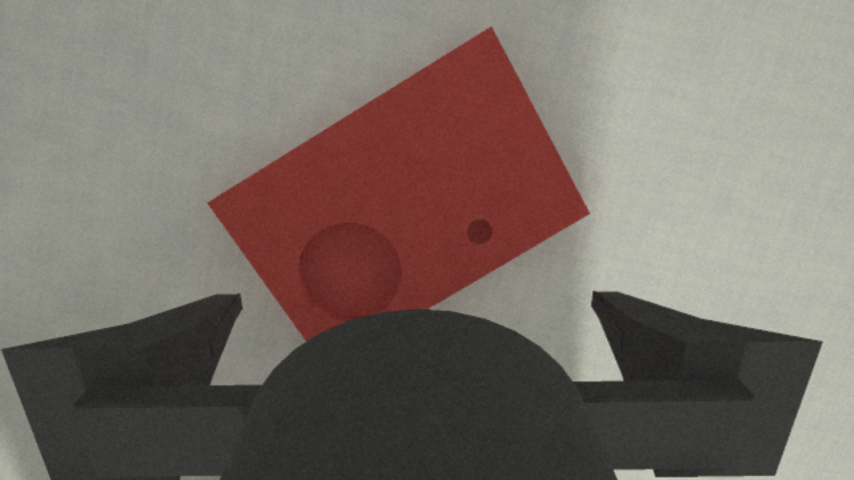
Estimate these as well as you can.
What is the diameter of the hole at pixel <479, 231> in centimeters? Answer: Approximately 0.9 cm.
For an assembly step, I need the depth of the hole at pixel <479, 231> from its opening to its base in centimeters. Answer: Approximately 0.4 cm.
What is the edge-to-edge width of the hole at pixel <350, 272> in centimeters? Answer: Approximately 3.5 cm.
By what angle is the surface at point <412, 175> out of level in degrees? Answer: Approximately 0°.
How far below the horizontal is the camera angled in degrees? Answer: Approximately 77°.
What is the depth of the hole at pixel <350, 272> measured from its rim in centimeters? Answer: Approximately 0.5 cm.
